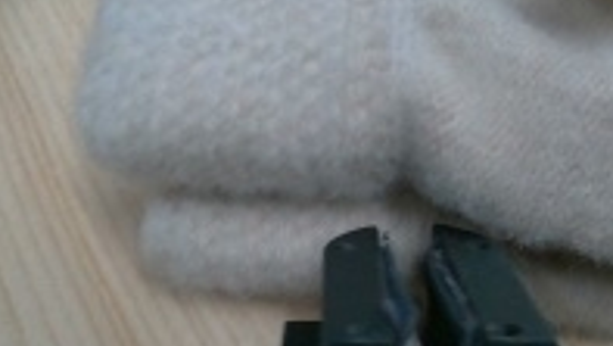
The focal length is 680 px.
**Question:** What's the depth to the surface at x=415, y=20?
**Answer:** Around 10.0 cm

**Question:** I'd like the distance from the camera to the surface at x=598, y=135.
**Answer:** Around 8.9 cm

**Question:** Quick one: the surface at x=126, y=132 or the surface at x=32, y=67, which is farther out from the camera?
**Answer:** The surface at x=32, y=67

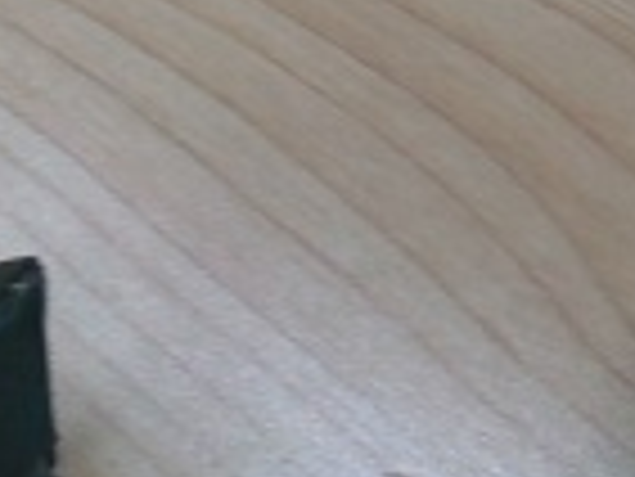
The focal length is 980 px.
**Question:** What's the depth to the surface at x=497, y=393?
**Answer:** Around 10.8 cm

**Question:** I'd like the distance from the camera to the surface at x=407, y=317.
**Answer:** Around 11.3 cm

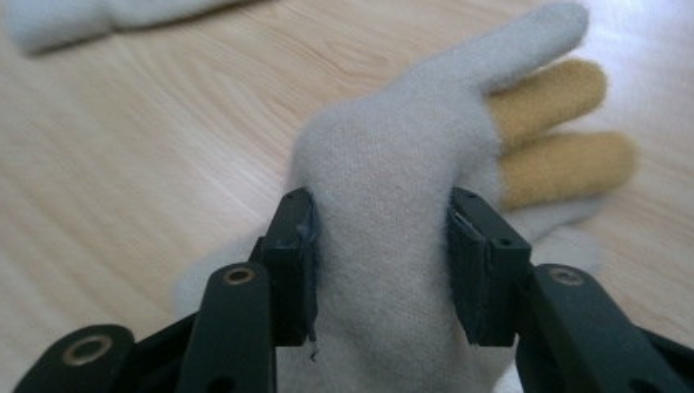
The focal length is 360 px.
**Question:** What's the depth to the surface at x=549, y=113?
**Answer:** Around 11.8 cm

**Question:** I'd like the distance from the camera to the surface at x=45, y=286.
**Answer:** Around 14.1 cm

